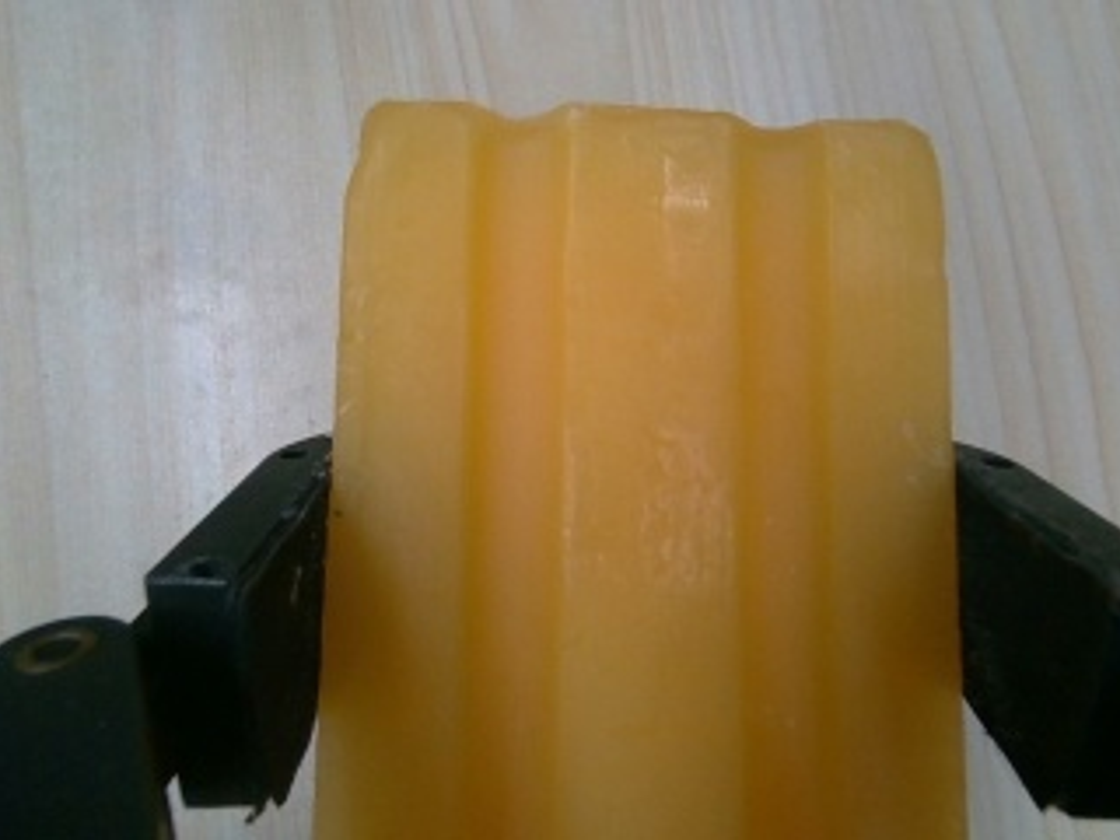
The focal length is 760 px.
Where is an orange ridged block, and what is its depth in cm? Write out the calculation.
Location: (642, 593)
Edge pixels: (337, 472), (950, 472)
Apparent size = 950 - 337 = 613 px
Physical size ~ 6.7 cm
Distance from the camera = focal length * physical size / apparent size = 760 * 6.7 / 613 = 8.3 cm
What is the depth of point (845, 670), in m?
0.08
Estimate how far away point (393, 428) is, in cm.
8.3
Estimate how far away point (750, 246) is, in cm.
8.6
